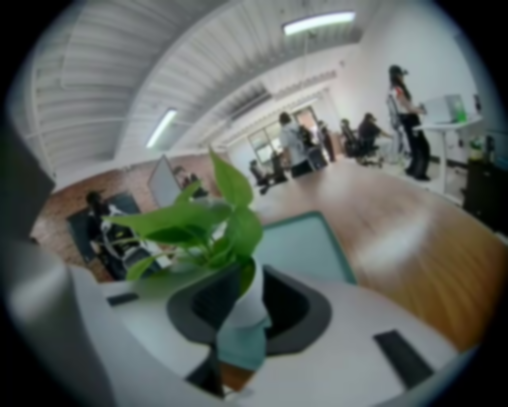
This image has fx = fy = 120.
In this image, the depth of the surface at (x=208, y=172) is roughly 4.5 m.
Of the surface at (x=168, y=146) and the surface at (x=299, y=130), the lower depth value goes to the surface at (x=299, y=130).
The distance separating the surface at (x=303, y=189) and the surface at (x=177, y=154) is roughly 4.3 m.
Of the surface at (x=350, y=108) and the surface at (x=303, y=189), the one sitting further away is the surface at (x=350, y=108).
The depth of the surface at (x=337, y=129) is 4.3 m.
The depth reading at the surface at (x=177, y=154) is 3.5 m.
